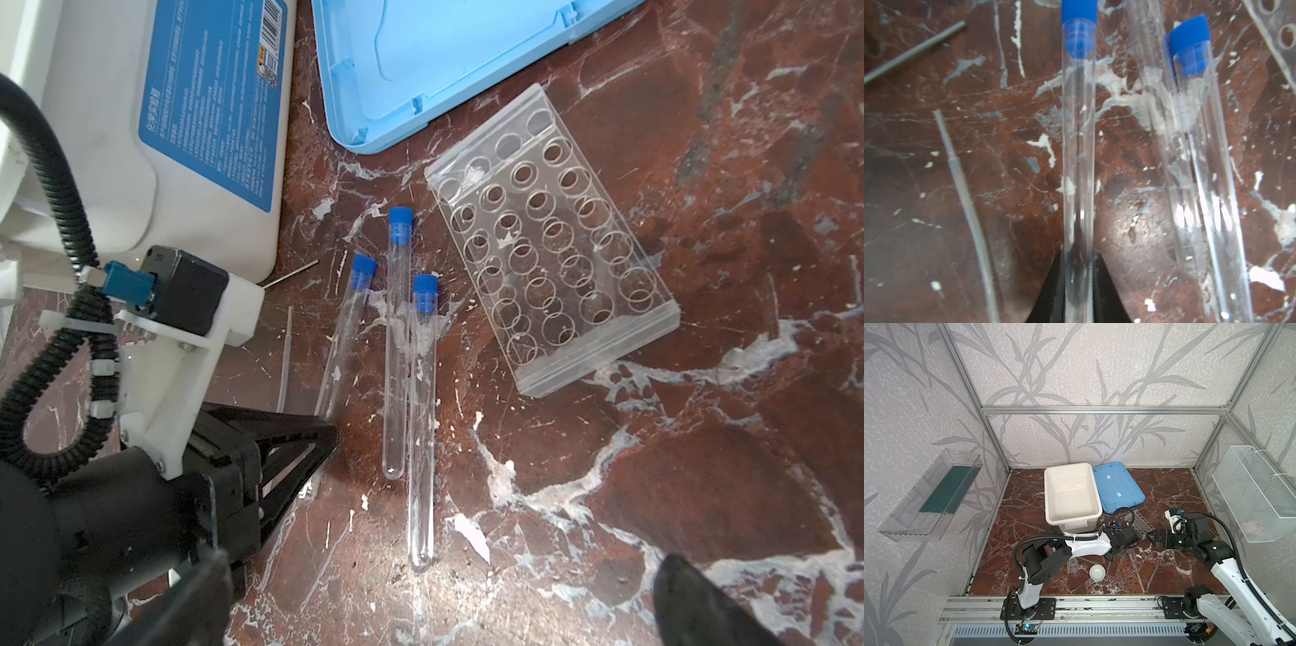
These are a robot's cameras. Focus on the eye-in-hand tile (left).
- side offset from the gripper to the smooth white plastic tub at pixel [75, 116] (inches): left: 7
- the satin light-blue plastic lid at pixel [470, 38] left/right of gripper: right
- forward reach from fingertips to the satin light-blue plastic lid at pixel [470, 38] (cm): 28
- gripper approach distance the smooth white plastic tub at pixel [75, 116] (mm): 177
